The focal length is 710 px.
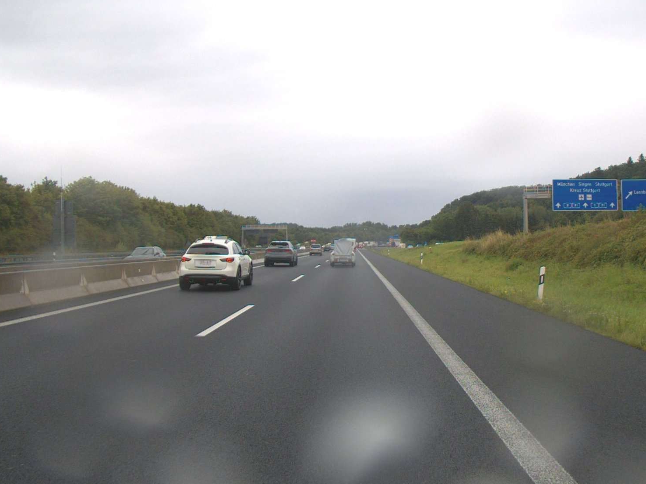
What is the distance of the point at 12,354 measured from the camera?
1007 cm

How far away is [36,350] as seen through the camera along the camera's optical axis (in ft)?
34.0

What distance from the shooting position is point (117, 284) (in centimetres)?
2271

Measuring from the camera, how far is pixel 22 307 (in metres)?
16.1

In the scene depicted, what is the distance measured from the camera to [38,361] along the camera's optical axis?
30.7ft

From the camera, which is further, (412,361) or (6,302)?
(6,302)

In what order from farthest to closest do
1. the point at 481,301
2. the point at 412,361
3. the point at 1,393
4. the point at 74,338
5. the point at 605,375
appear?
the point at 481,301, the point at 74,338, the point at 412,361, the point at 605,375, the point at 1,393

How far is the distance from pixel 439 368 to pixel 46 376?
4.61 meters

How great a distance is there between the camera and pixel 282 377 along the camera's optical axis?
8268mm

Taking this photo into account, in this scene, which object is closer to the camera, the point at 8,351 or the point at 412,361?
the point at 412,361

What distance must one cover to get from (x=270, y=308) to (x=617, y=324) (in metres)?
7.96

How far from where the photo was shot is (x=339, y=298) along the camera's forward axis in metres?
20.5

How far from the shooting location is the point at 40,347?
35.3 ft

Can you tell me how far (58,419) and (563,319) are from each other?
11.7m

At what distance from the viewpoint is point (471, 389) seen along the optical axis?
24.8ft

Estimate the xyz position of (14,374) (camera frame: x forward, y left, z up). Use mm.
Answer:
(8543, 3616, -1488)

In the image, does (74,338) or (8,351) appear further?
(74,338)

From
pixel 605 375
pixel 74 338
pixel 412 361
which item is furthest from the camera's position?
pixel 74 338

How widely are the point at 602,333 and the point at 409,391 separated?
6.98 metres

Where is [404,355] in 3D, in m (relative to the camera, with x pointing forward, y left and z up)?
(9.98, -1.15, -1.54)

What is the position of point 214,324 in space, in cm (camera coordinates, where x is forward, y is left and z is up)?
(1363, 206, -150)

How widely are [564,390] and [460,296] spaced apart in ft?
46.5

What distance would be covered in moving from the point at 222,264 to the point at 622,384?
1596 cm
